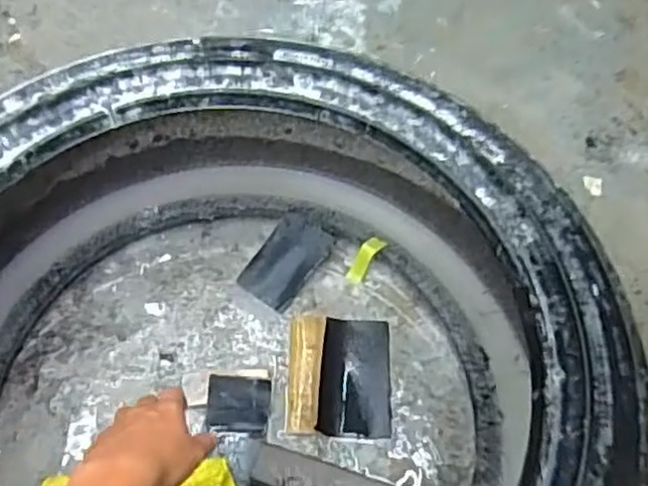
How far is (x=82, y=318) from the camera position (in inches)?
30.71

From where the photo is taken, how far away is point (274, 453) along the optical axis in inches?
27.52

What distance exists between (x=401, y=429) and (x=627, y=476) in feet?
0.955

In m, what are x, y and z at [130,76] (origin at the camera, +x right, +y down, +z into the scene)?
(-0.189, -0.162, 0.649)

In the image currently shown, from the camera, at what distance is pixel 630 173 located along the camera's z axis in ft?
3.074

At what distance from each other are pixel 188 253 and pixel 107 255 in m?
0.099

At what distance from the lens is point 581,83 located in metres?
1.016

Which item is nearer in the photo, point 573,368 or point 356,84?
point 573,368

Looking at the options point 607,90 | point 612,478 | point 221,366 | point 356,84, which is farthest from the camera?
point 607,90

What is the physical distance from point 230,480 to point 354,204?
1.219 ft

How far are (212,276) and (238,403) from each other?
0.552ft

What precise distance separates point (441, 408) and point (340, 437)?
0.118 m

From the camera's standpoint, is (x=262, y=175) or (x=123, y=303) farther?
(x=262, y=175)

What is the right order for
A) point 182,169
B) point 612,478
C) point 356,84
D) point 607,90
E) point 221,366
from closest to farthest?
point 612,478 → point 356,84 → point 221,366 → point 182,169 → point 607,90

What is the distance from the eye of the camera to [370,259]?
810 mm

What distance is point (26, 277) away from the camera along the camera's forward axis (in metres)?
0.793

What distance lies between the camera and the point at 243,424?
72.1 centimetres

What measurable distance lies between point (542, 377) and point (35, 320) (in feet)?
1.796

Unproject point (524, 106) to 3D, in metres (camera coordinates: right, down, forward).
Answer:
(0.289, -0.197, 0.993)

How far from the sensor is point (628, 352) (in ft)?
1.710

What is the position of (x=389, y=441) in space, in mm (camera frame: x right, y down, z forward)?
(71, 213, 722)

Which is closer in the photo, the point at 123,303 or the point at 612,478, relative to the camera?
the point at 612,478

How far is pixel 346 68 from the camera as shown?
2.168 ft
